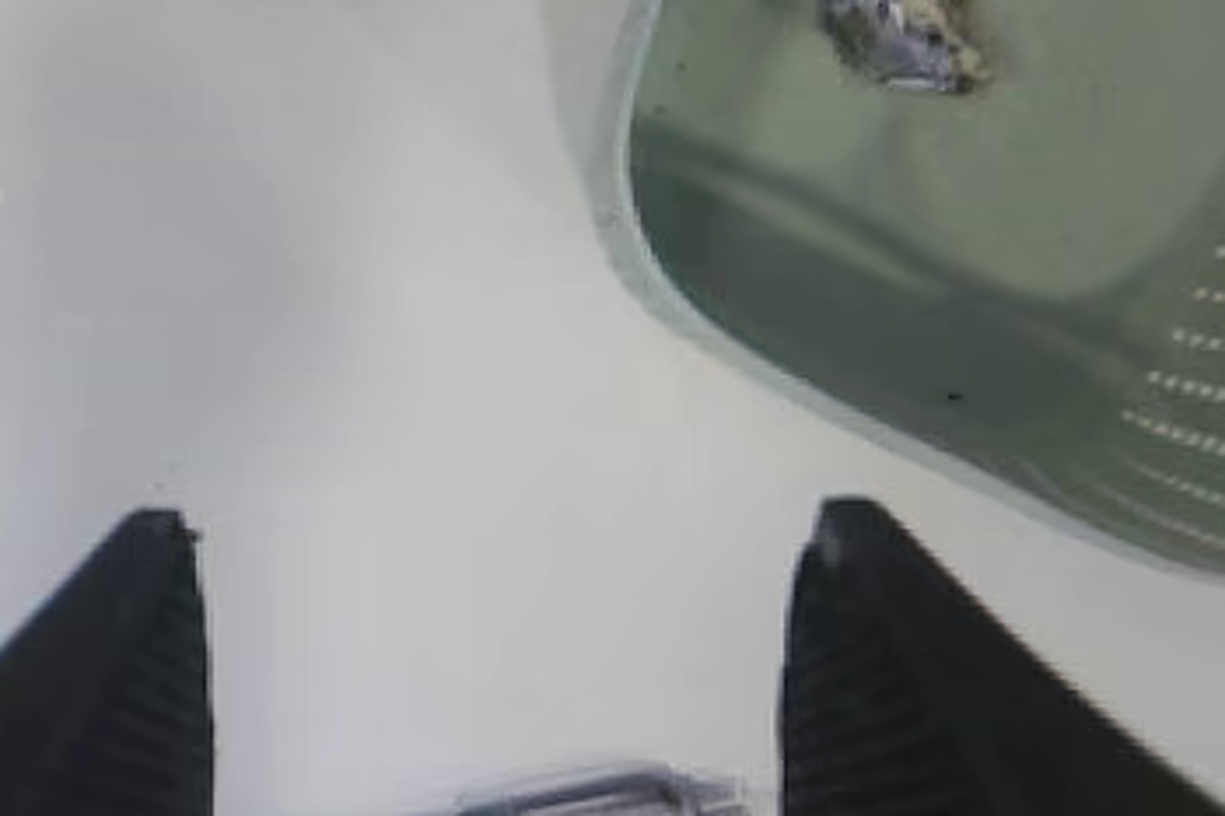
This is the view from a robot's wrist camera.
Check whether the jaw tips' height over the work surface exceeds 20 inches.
no
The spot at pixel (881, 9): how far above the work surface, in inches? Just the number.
0.7
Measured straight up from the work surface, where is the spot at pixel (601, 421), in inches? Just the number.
0.0
